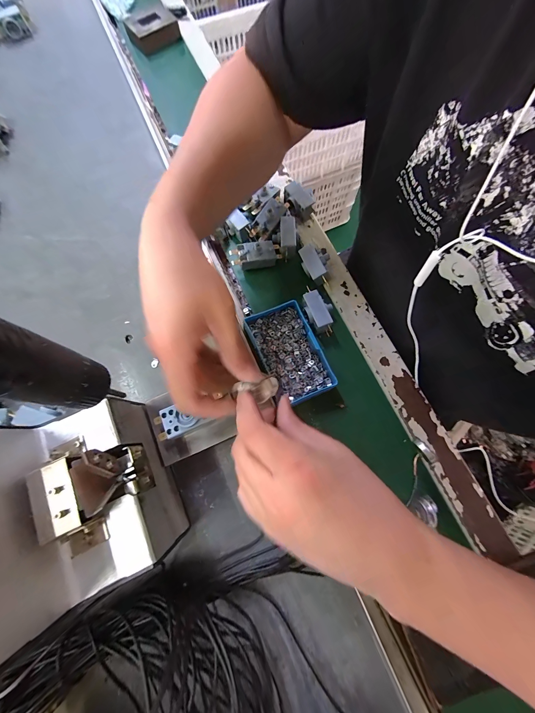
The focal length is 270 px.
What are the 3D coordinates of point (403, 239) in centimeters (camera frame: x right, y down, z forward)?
(15.9, -13.7, 31.7)

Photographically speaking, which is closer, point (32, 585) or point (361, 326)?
point (32, 585)

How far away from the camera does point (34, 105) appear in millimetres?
411

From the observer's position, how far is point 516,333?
0.683ft

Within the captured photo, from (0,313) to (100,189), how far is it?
0.201 metres

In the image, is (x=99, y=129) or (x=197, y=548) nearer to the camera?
(x=197, y=548)

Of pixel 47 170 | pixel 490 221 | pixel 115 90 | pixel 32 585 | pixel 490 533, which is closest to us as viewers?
pixel 32 585

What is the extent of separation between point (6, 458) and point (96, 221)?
301 millimetres

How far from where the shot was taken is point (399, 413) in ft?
1.022

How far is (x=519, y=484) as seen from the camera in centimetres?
68.0

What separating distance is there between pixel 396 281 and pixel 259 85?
0.783 ft

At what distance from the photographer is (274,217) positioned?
0.362 m

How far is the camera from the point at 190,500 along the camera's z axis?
0.876ft

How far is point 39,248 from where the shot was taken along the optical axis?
0.349m

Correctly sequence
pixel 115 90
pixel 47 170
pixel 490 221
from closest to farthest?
pixel 490 221, pixel 47 170, pixel 115 90

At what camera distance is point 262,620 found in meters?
0.242

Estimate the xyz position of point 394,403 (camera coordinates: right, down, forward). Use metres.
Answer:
(0.148, 0.054, 0.315)

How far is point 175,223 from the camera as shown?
183 mm

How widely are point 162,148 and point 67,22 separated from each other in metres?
0.293

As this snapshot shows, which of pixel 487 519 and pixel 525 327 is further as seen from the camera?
pixel 487 519

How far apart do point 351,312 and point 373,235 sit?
0.095m

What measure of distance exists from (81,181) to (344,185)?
36.67 inches

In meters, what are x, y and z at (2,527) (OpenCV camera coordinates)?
(-0.163, 0.105, 0.167)
